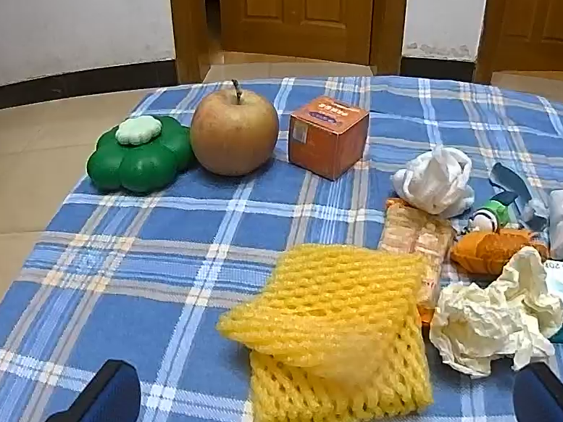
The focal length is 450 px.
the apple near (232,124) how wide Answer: around 0.067 metres
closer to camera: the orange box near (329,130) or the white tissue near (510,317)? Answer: the white tissue
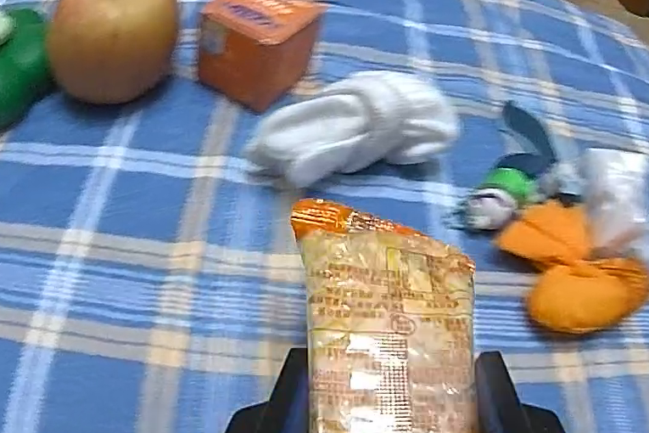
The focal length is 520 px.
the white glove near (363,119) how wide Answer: around 0.038 metres
